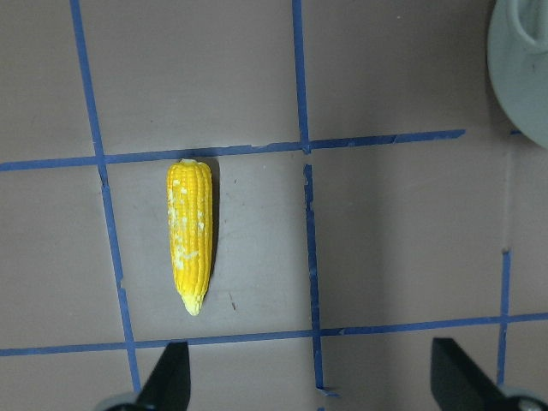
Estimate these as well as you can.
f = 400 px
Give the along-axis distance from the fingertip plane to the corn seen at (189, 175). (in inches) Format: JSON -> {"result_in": 10.6}
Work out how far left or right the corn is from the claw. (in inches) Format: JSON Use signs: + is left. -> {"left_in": 4.2}
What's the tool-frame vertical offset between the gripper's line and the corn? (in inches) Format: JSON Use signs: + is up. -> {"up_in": 2.4}
